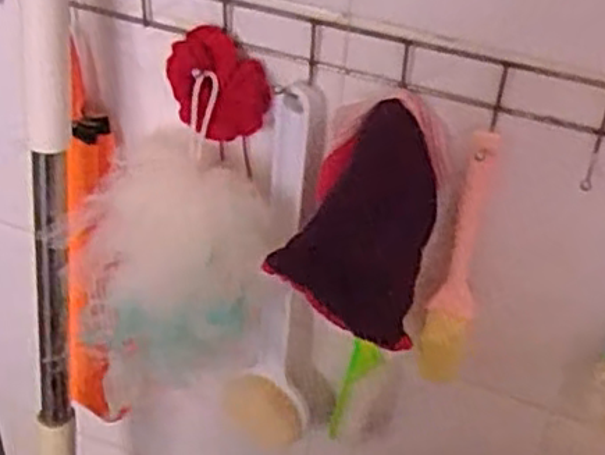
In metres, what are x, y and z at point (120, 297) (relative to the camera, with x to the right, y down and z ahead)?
(-0.135, 0.051, 0.655)

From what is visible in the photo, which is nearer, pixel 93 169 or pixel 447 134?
pixel 447 134

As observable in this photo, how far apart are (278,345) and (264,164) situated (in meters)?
0.170

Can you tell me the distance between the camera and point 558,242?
1.932 ft

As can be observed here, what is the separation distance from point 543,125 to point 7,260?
560 millimetres

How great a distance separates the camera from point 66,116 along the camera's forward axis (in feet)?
2.243

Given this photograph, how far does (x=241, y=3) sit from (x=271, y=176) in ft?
0.396

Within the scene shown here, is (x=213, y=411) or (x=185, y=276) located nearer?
(x=185, y=276)

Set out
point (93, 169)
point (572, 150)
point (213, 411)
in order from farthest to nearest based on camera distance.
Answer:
point (213, 411) → point (93, 169) → point (572, 150)

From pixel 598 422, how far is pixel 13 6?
543 millimetres

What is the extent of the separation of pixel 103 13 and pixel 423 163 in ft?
0.826

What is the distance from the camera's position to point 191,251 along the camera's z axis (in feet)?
2.061

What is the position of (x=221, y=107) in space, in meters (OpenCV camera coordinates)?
(-0.056, -0.083, 0.607)

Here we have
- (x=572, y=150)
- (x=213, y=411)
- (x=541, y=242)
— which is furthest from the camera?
(x=213, y=411)

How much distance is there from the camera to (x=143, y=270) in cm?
64.3

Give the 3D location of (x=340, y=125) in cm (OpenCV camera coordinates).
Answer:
(2.6, -6.9, 59.3)

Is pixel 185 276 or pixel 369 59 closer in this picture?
pixel 369 59

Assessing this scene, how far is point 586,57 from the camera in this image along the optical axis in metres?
0.499

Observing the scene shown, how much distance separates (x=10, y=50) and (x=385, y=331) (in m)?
0.361

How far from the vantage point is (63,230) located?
0.641 m

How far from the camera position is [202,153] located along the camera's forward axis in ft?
2.059

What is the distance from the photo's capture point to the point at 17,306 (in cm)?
92.0

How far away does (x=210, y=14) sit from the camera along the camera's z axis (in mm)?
585
